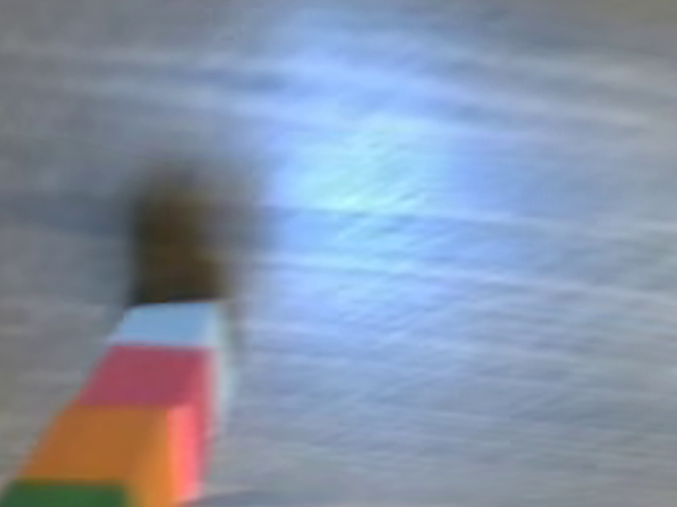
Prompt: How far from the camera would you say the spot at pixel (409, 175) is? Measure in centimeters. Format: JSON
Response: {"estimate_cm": 22.1}

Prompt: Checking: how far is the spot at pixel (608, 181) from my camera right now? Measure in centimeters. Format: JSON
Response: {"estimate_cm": 21.7}

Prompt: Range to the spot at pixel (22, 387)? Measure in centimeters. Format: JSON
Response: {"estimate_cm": 25.5}

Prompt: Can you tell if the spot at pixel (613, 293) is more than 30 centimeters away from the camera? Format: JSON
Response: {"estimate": false}

